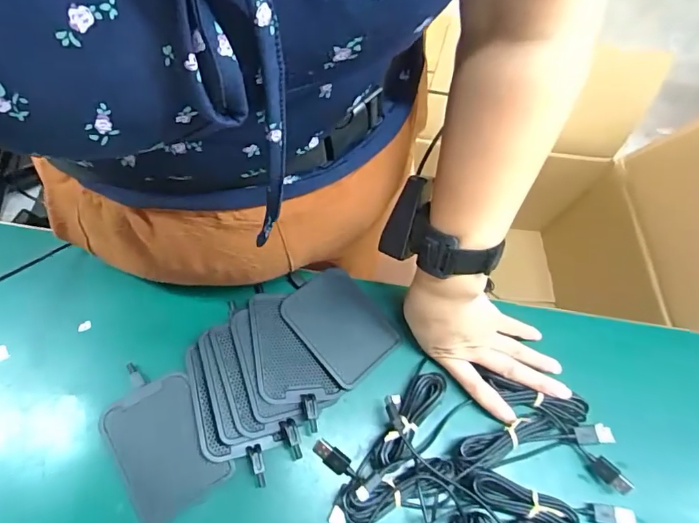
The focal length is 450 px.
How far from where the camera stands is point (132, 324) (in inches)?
16.25

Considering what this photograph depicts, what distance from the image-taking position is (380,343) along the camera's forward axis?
0.43 m

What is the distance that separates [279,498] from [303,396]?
8.6cm

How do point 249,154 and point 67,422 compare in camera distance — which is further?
point 67,422

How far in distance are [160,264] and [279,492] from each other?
0.699 feet

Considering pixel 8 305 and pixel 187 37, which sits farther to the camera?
pixel 8 305

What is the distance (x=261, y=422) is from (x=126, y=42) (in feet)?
0.98

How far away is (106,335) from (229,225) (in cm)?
20.1

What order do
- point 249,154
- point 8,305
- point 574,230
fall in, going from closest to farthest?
point 249,154, point 8,305, point 574,230

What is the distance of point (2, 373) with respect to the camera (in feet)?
1.21

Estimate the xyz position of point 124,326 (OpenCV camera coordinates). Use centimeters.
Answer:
(-21.4, 6.2, 41.2)

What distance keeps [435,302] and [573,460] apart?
19.5 cm

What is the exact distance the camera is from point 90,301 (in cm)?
41.1

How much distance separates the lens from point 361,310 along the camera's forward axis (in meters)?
0.44

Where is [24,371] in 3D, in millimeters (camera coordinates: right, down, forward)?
(-289, 98, 378)

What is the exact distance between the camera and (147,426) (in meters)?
0.36

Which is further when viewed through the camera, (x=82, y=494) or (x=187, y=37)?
(x=82, y=494)

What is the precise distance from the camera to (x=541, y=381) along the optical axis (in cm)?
41.2

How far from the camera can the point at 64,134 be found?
0.15 metres

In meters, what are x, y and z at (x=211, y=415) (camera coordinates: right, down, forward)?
(-0.115, 0.127, 0.364)

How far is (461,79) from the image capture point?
0.943ft

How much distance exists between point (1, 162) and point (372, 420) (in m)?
1.15

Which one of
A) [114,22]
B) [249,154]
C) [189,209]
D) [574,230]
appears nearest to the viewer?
[114,22]
